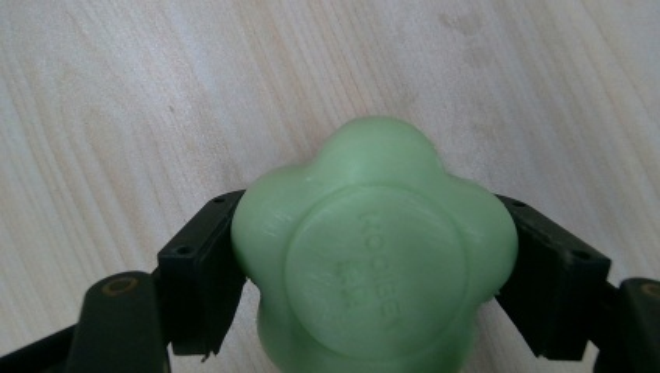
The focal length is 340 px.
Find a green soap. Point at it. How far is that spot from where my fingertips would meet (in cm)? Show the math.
Where the fingertips would meet: pixel (355, 212), depth ≈ 11.2 cm
Green soap: pixel (374, 238), depth ≈ 6.1 cm
Forward = object depth − fingertip depth = 6.1 − 11.2 = -5.1 cm
Right of the fingertips ≈ -0.1 cm
Down from the fingertips ≈ 0.1 cm
Distance = √(forward² + right² + down²) = √((-5.1)² + (-0.1)² + 0.1²) = 5.1 cm
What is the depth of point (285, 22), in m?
0.10
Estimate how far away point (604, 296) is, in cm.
6.6
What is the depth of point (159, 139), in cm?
10.3
